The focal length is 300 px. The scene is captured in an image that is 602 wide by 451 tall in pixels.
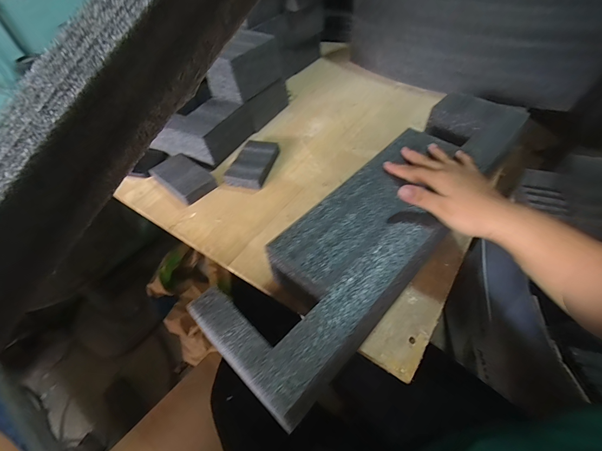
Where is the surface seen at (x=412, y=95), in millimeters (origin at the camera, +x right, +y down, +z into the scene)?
(290, -340, 790)

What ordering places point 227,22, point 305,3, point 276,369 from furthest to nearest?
point 305,3, point 276,369, point 227,22

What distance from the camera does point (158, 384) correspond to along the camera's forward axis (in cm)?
108.1

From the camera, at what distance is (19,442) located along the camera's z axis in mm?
562

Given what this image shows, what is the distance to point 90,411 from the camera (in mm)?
1063

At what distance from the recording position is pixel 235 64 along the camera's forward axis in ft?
1.926

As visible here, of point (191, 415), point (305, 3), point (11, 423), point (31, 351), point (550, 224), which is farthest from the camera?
point (31, 351)

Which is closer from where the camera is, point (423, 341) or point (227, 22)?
point (227, 22)

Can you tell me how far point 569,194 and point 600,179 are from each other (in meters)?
0.070

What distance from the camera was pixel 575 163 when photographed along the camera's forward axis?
0.704 m

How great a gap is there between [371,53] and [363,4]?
123 millimetres

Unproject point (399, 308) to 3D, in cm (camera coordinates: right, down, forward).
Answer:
(13.4, 11.2, 40.9)

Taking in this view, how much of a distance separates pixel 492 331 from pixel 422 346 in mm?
505

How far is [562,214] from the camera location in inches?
25.77

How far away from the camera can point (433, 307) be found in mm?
408

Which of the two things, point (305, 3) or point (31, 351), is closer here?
point (305, 3)

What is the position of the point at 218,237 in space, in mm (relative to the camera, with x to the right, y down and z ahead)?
(-139, 20, 515)

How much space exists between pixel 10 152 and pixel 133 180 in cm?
54.0

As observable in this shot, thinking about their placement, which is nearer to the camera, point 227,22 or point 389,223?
point 227,22

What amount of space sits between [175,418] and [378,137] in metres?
0.960

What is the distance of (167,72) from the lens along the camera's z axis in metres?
0.175

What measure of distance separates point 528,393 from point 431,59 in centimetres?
79.7

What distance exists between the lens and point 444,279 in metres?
0.438
